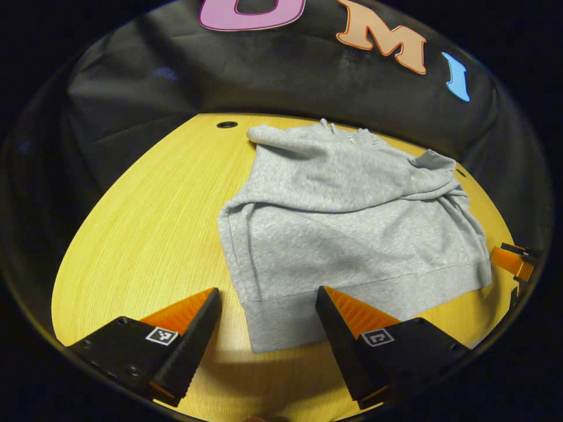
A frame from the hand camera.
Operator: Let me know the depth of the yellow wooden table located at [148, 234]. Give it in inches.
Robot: 6.6 inches
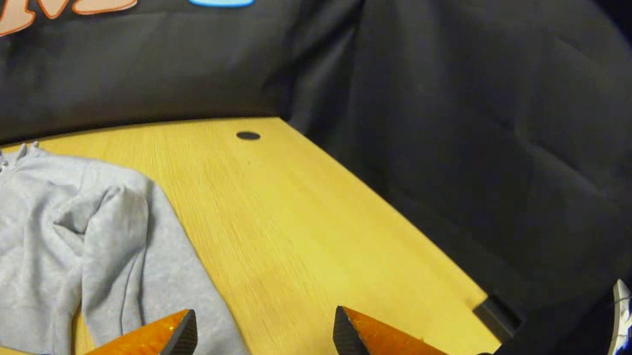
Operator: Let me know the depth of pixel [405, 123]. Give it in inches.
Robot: 29.2 inches
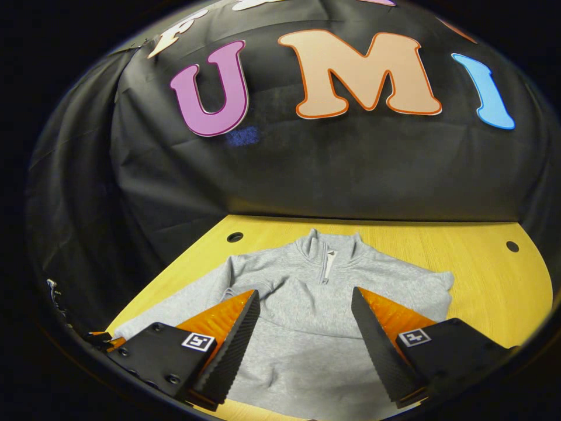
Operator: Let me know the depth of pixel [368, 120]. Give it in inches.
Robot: 14.4 inches
